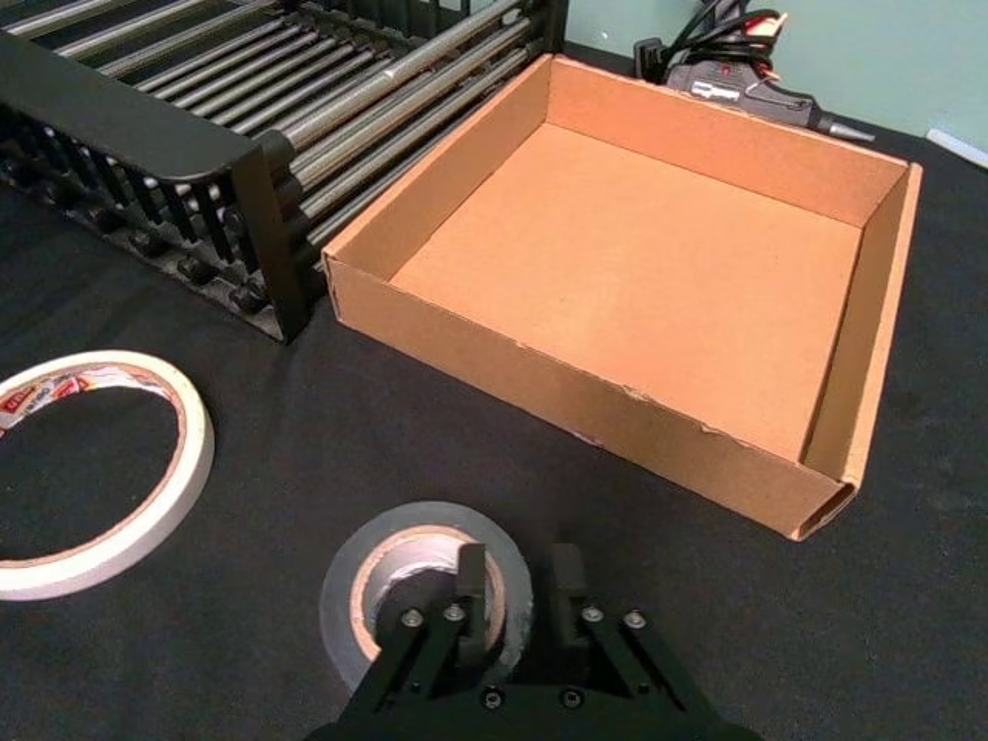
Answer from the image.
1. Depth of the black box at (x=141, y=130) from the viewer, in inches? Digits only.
7.6
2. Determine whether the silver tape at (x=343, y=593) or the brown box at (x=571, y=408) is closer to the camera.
silver tape
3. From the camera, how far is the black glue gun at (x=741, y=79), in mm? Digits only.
351
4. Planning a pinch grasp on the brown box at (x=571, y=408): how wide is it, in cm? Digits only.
20.4
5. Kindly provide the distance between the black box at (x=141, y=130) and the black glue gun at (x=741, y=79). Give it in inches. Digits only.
12.4
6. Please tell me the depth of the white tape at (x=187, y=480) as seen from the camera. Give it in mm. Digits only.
204
